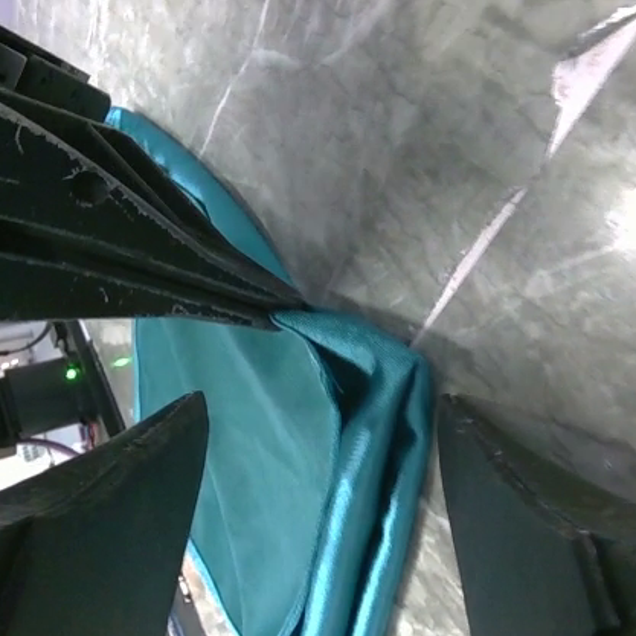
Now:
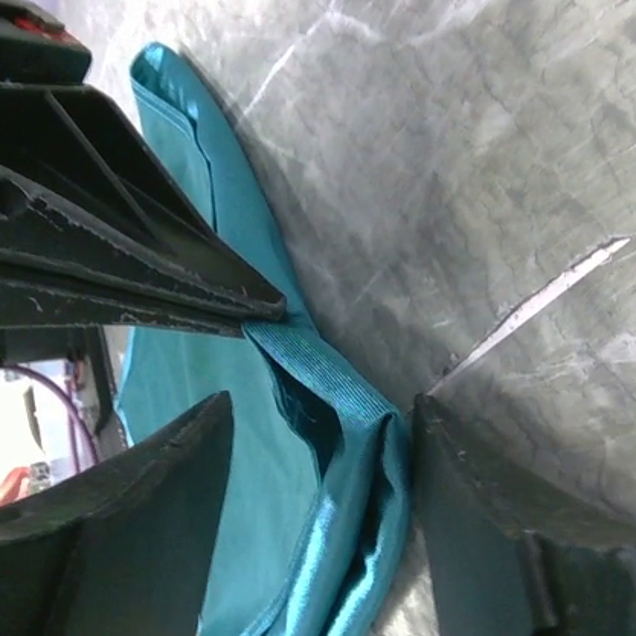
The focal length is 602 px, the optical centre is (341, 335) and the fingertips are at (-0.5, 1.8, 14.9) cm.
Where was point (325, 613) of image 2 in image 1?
[352, 589]
